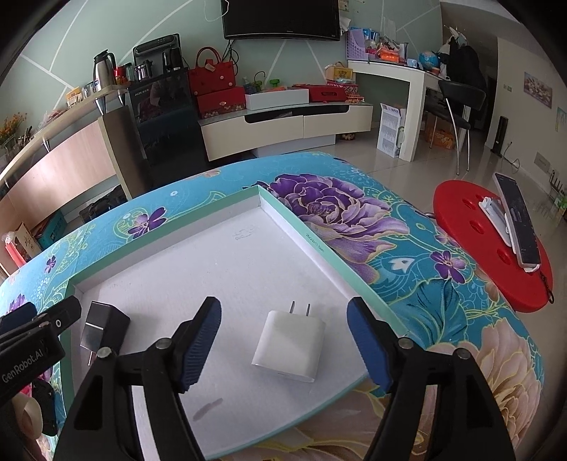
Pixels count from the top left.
Tell me by how much the surface at (229,115) is farther from the camera than the surface at (335,255).
A) 1898 mm
B) 935 mm
B) 935 mm
The white charger at pixel (289,345) — depth?
A) 61 mm
B) 129 mm
C) 89 mm
B) 129 mm
From the camera's point of view, is the surface at (353,323) more than 200 mm away?
A) No
B) Yes
A) No
For the log: distance between the white charger at pixel (289,345) and the surface at (214,317)?
A) 54 mm
B) 38 mm
A) 54 mm
